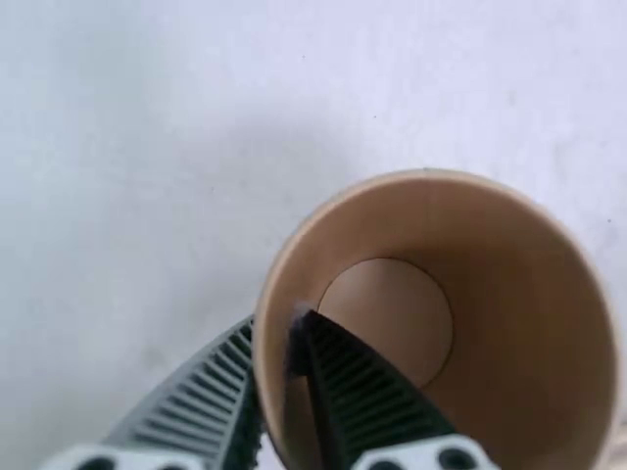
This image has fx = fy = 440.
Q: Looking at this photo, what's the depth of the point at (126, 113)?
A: 7.1 in.
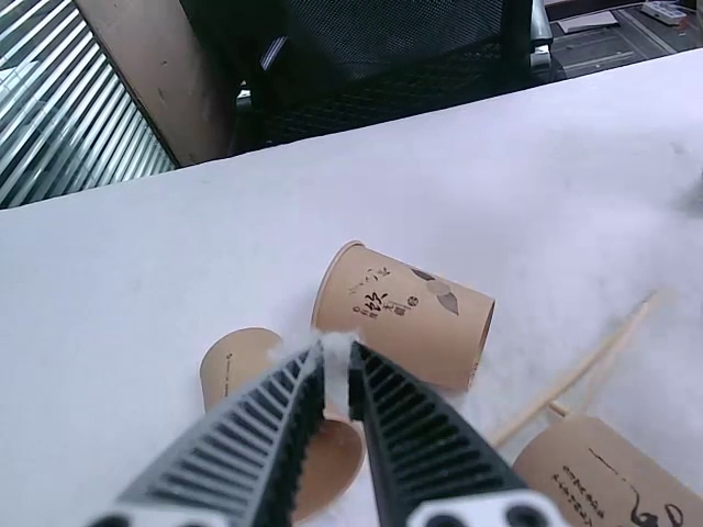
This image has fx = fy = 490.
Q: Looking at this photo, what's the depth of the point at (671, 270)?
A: 11.8 in.
